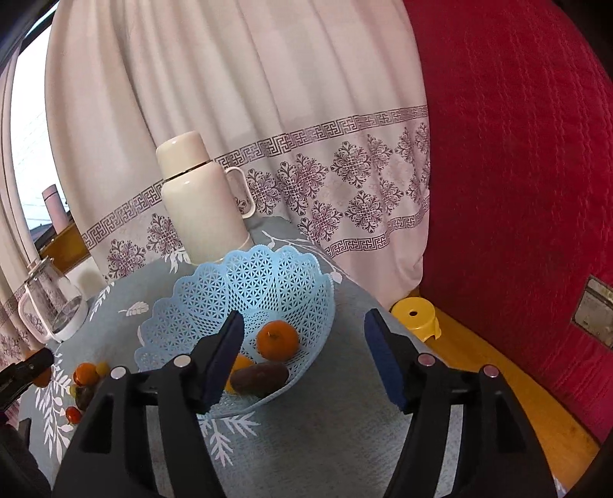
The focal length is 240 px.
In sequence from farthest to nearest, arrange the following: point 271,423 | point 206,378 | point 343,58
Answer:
point 343,58 > point 271,423 > point 206,378

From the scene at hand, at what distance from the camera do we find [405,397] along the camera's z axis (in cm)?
6.2

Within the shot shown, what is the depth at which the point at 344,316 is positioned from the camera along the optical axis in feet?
0.775

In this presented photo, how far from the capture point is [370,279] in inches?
34.77

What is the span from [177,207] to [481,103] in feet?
3.027

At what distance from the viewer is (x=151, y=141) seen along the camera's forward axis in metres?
0.448

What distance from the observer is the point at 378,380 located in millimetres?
159

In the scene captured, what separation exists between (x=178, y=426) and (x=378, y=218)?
78.4cm

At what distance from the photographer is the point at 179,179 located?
0.320 meters

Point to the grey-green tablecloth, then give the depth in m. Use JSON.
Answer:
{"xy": [337, 421], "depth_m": 0.139}

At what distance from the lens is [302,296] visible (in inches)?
9.91

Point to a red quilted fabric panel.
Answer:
(517, 172)

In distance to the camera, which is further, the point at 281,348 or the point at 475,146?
the point at 475,146

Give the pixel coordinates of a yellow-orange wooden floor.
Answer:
(535, 403)

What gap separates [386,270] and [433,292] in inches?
14.19

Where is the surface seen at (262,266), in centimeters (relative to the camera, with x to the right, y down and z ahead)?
(-5.3, 1.6, 29.4)

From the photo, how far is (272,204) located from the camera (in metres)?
0.664

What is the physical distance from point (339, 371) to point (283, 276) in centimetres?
13.4

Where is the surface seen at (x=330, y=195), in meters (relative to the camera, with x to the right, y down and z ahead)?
(0.084, -0.183, 0.733)

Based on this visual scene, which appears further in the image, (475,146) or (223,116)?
(475,146)
